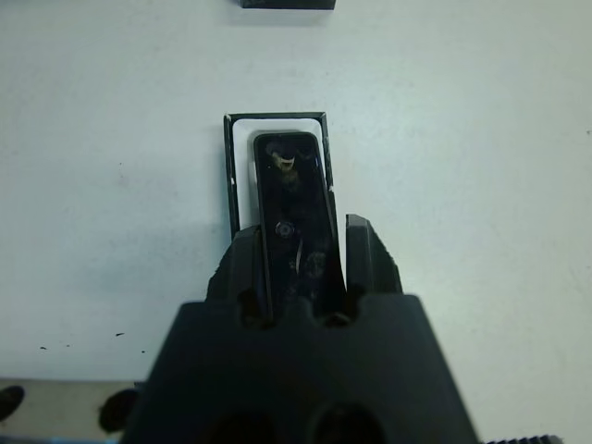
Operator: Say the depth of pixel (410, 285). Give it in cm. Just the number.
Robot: 15.6
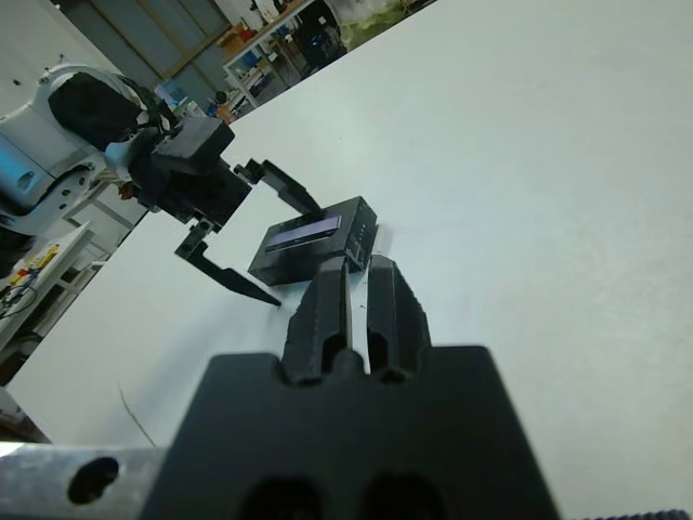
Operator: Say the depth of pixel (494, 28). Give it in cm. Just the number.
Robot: 36.4
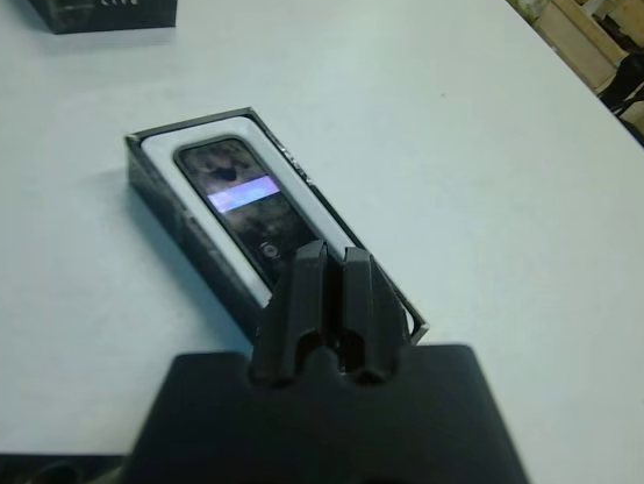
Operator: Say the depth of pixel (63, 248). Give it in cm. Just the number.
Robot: 10.0
